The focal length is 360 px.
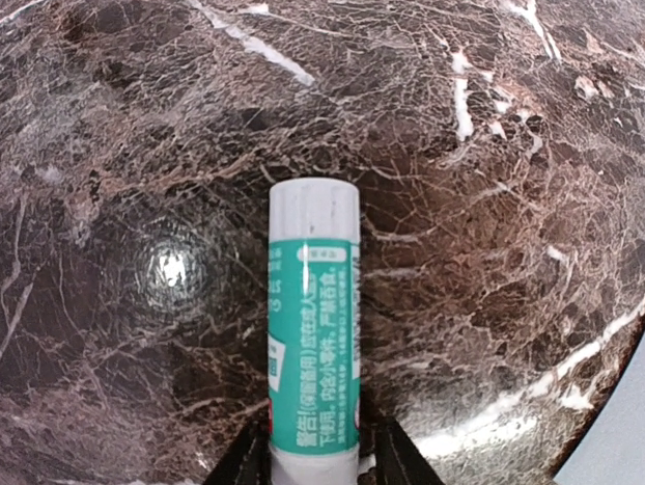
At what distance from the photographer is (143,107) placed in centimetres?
10.7

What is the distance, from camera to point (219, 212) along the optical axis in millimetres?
103

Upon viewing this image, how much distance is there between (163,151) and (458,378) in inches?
4.65

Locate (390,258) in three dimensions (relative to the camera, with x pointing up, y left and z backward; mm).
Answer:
(-5, -20, -104)

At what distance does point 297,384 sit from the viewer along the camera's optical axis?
0.076 meters

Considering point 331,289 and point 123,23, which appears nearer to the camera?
point 331,289

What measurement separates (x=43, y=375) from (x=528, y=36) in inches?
9.25

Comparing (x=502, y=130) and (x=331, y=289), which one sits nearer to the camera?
(x=331, y=289)

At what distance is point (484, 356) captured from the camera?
101mm

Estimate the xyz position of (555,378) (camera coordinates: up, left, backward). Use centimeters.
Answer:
(-4.7, -8.2, -10.1)

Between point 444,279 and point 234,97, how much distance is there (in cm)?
8.9

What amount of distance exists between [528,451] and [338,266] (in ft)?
0.325

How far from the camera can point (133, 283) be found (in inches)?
3.89

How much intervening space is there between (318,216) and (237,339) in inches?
1.76

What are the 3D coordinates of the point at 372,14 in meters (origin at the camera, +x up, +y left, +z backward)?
(0.087, -0.020, -0.117)

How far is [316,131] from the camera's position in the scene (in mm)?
108

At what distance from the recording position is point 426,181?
108 millimetres

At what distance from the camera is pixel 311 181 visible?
3.24 inches

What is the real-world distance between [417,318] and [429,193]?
38 mm

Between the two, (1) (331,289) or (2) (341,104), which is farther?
(2) (341,104)

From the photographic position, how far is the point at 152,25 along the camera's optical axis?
0.369 ft
